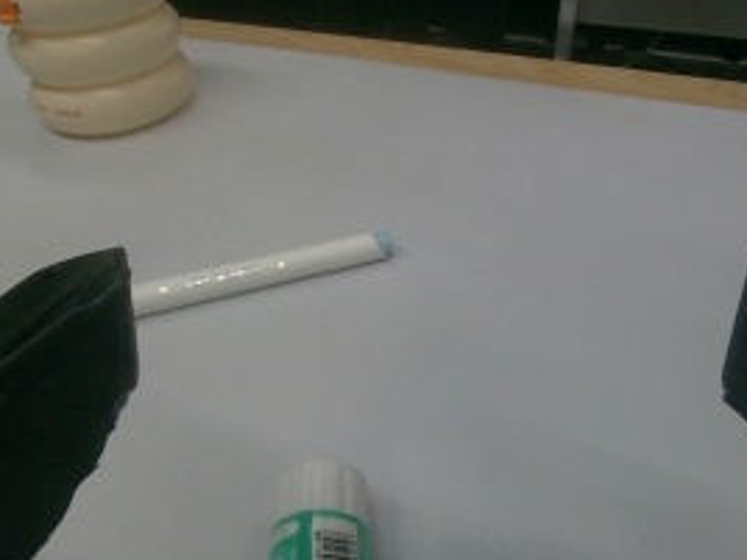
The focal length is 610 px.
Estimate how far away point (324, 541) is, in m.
0.141
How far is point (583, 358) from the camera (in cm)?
21.3
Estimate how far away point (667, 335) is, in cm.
22.0
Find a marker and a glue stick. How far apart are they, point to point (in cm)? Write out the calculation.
Marker: pixel (238, 277), depth ≈ 24.7 cm
Glue stick: pixel (321, 522), depth ≈ 14.5 cm
Difference across the image ≈ 6.7 cm
Depth difference = 24.7 - 14.5 = 10.2 cm
Straight-line distance = sqrt(difference across the image^2 + depth difference^2) = sqrt(6.7^2 + 10.2^2) = 12.2 cm
